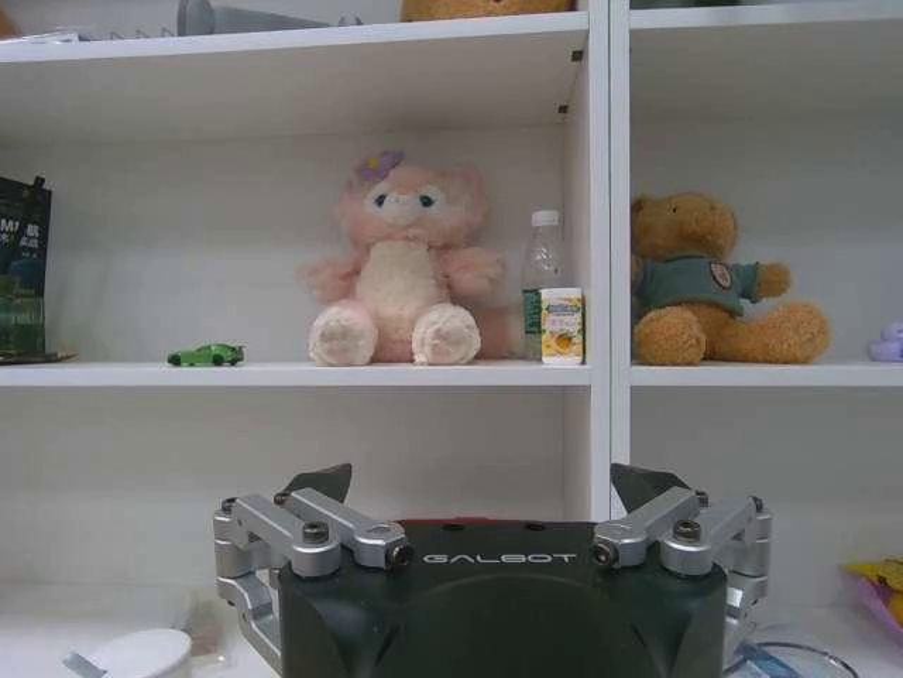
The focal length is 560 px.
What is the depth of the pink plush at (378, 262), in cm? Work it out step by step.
Actual span ≈ 22.8 cm
Edge pixels: (304, 269), (491, 252)
Span in the image = sqrt((491 - 304)^2 + (269 - 252)^2) = 188 px
Depth = focal length * actual span / span in the image = 560 * 22.8 / 188 = 67.9 cm
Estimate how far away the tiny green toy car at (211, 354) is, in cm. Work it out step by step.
Actual span ≈ 8.2 cm
Edge pixels: (168, 356), (243, 353)
Span in the image = sqrt((243 - 168)^2 + (356 - 353)^2) = 75 px
Depth = focal length * actual span / span in the image = 560 * 8.2 / 75 = 61.2 cm
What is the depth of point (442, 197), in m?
0.69
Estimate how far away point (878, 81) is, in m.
0.64
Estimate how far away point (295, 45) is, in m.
0.56
